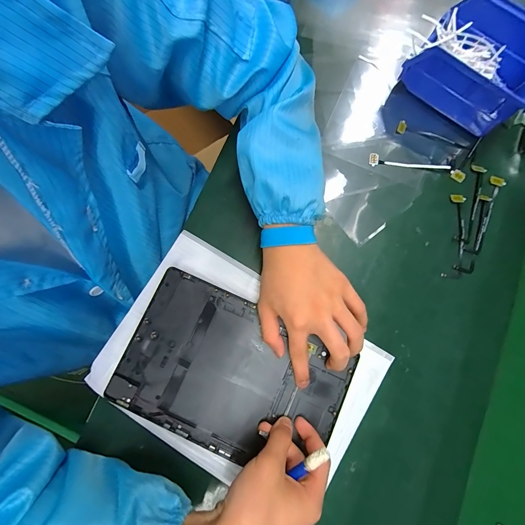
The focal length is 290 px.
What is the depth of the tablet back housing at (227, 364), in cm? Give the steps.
Edges: (135, 329), (335, 425)
Real size ≈ 24.1 cm
Size in pixels = √((335 - 135)² + (425 - 329)²) = 222 px
Depth = focal length · real size / size in pixels = 290 · 24.1 / 222 = 31.5 cm
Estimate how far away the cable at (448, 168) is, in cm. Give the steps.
Edges: (368, 157), (465, 176)
Real size ≈ 12.4 cm
Size in pixels = √((465 - 368)² + (176 - 157)²) = 99 px
Depth = focal length · real size / size in pixels = 290 · 12.4 / 99 = 36.3 cm
